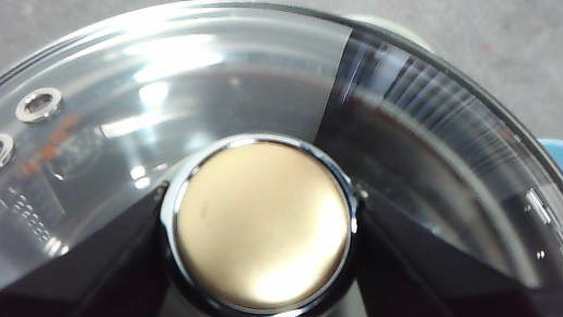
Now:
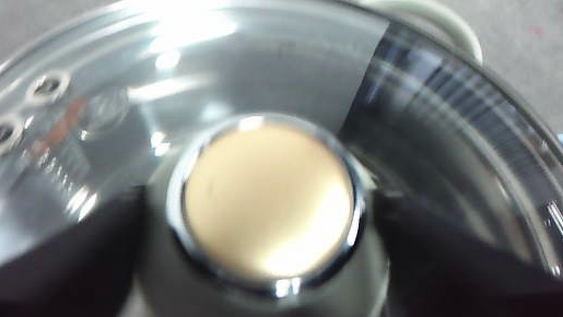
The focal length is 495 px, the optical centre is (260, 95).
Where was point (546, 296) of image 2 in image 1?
on the gripper
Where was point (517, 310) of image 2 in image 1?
on the gripper
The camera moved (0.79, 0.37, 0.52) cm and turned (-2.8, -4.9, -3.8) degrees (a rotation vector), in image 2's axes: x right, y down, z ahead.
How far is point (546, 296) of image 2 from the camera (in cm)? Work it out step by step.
Same point in image 1: it moves with the camera, so can't triangulate
Depth ≈ 6.7 cm
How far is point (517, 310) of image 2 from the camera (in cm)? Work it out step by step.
Same point in image 1: it moves with the camera, so can't triangulate
Depth ≈ 7.2 cm
